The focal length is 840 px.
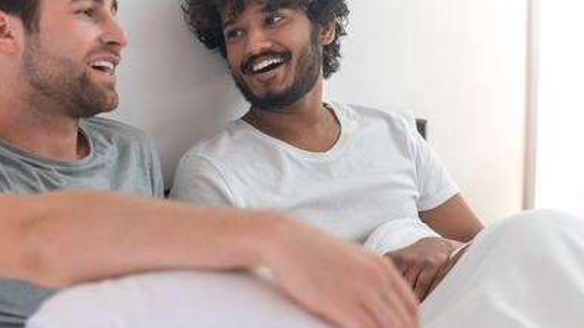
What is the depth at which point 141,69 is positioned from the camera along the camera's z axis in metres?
1.60

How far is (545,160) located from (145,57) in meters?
1.27

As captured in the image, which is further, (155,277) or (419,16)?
(419,16)

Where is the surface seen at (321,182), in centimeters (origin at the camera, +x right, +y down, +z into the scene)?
(6, 4, 168)

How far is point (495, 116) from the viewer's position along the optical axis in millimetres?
2289

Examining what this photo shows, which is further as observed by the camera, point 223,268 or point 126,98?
point 126,98

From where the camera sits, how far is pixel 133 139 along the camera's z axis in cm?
149

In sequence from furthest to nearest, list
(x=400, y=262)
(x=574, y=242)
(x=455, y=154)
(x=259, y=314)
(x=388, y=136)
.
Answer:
(x=455, y=154) > (x=388, y=136) > (x=400, y=262) > (x=574, y=242) > (x=259, y=314)

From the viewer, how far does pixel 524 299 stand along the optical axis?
1.10 meters

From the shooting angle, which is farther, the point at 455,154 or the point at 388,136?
the point at 455,154

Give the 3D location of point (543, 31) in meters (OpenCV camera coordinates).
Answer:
(0.69, -0.36, 2.30)

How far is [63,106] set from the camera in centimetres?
132

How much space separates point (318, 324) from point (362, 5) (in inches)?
51.1

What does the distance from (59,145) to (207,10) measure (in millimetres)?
419

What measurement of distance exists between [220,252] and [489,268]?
0.50 meters

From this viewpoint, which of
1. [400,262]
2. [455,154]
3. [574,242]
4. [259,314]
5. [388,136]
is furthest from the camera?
[455,154]

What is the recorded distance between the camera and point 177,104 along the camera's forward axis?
1.67 m

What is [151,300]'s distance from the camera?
0.77 m

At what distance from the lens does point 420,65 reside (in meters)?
2.09

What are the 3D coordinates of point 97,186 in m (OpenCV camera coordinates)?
(-0.31, 0.04, 1.36)

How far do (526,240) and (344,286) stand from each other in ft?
1.58

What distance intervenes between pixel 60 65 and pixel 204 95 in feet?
1.46

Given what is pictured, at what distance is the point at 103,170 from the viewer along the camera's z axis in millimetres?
1391
